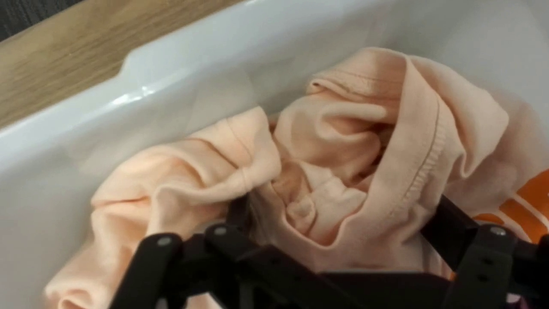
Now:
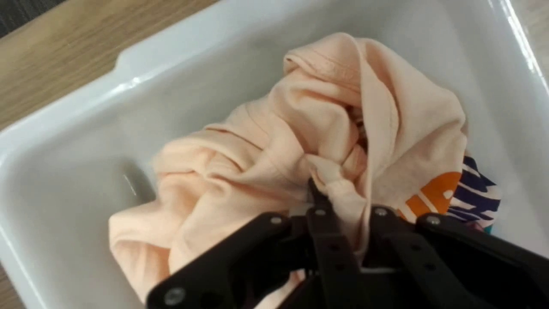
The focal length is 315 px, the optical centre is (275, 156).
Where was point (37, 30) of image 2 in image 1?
[37, 37]
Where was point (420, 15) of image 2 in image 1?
[491, 30]
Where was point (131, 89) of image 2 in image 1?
[137, 102]
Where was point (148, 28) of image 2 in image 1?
hidden
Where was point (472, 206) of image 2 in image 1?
out of view
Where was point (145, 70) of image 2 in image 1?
[159, 77]
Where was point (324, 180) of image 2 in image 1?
moved
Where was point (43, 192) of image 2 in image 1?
[16, 229]
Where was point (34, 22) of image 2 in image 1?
[34, 28]
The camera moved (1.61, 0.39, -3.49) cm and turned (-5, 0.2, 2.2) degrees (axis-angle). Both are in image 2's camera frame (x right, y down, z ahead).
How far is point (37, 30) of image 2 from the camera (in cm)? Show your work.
Same point in image 1: (37, 37)
Lens distortion: small
With the camera's turn undone = (37, 37) rotated by (5, -0.2, -2.2) degrees = (21, 14)
Shift in x = 21 - 37 = -16 px
Pixels from centre = 21 - 275 = -254 px
Depth = (focal length · move right - pixels from centre · move ahead) / shift = (315 · 1.61 - (-254) · (-3.49)) / (-16) = (507.15 - 886.46) / (-16) = -379.31 / (-16) = 23.7 cm
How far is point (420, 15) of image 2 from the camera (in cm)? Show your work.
Same point in image 1: (491, 30)
Lens distortion: small
With the camera's turn undone = (491, 30) rotated by (5, -0.2, -2.2) degrees = (493, -11)
Shift in x = 493 - 420 = 73 px
Pixels from centre = 493 - 275 = 218 px
Depth = (focal length · move right - pixels from centre · move ahead) / shift = (315 · 1.61 - 218 · (-3.49)) / 73 = (507.15 - (-760.82)) / 73 = 1267.97 / 73 = 17.4 cm
